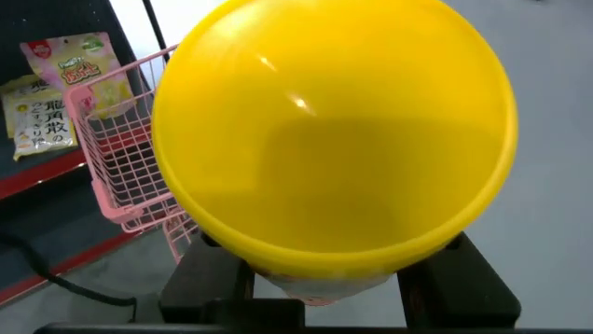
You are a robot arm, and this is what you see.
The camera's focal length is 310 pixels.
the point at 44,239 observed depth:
100.8 centimetres.
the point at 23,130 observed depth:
72.4 centimetres.
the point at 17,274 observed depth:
96.1 centimetres.
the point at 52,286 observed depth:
100.3 centimetres.
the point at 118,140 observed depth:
77.8 centimetres.
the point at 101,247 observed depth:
104.0 centimetres.
